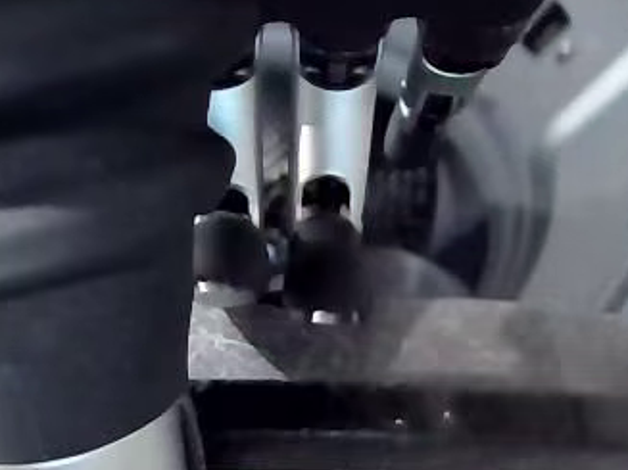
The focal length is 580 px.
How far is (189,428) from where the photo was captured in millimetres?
59

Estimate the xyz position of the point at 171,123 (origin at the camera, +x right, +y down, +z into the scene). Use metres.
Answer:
(-0.011, -0.009, 0.046)

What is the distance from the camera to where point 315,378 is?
11.3 cm

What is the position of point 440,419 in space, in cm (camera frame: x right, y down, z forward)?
(2.6, 3.7, 11.6)

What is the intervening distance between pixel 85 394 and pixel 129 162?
0.069ft

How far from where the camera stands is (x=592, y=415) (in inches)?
5.04

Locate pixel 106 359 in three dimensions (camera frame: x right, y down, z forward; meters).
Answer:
(-0.018, 0.011, 0.048)

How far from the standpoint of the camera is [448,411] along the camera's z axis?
0.115 metres

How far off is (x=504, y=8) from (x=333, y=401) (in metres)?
0.071

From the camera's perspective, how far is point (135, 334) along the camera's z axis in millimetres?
49

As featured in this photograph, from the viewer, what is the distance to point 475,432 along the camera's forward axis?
0.391 ft

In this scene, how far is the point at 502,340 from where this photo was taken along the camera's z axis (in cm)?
13.1

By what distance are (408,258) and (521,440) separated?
0.052m

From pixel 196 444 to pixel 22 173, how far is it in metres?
0.035

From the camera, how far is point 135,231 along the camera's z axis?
4.6 cm

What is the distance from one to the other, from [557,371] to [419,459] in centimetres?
3.7

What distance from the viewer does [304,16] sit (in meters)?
0.066
